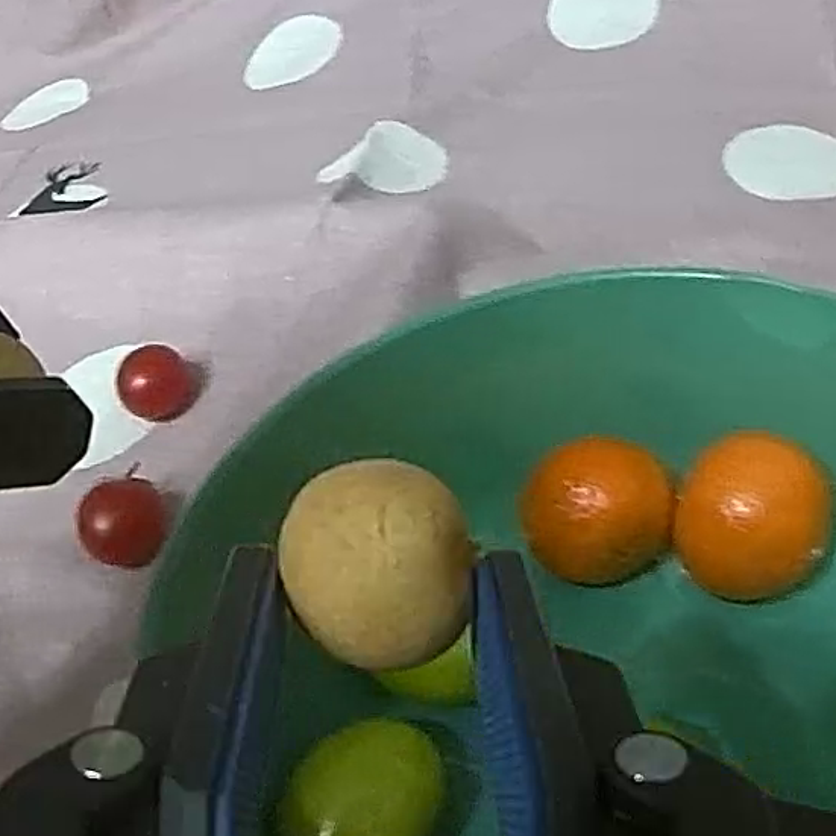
If a finger tracing straight across the picture must touch the smaller green fruit at pixel (360, 809) before the brighter orange at pixel (756, 501), does it start from the left or right?
Left.

From the camera's view, which side of the brighter orange at pixel (756, 501) should I push, left or right, to slide it away from the smaller green fruit at pixel (360, 809)?
Left.

In 'the brighter orange at pixel (756, 501) is ___ the camera than the paler tan round fruit at pixel (377, 548)', which phrase, farther from or closer to, would make the sentence right?
Farther from.

Would a student be correct in claiming the camera is closer to the brighter orange at pixel (756, 501) than to the paler tan round fruit at pixel (377, 548)?
No.

